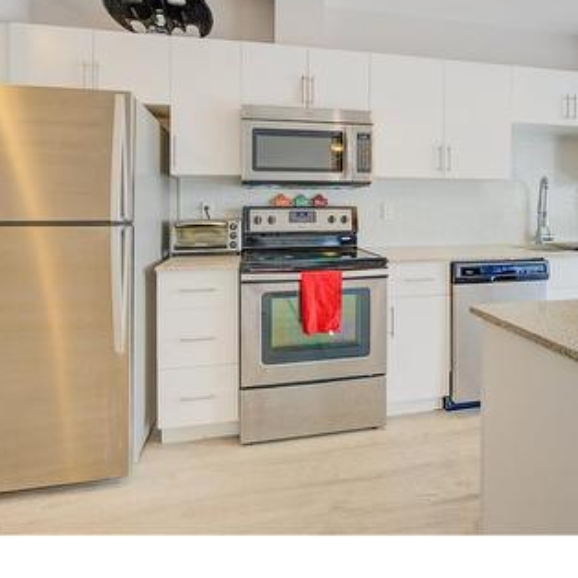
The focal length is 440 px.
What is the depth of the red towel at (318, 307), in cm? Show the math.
Edges: (321, 270), (321, 334)
True size ≈ 32.7 cm
Size in pixels = 334 - 270 = 64 px
Distance from the camera = focal length · true size / size in pixels = 440 · 32.7 / 64 = 224.8 cm
